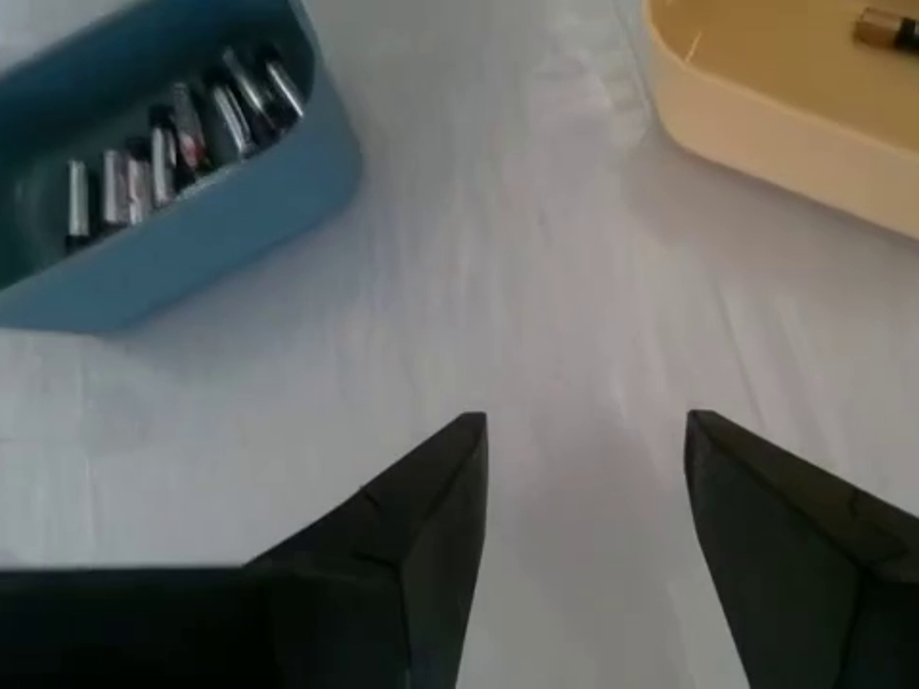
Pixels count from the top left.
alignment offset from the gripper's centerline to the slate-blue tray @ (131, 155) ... left 0.173 m, up 0.040 m
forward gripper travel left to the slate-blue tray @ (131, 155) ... 0.164 m
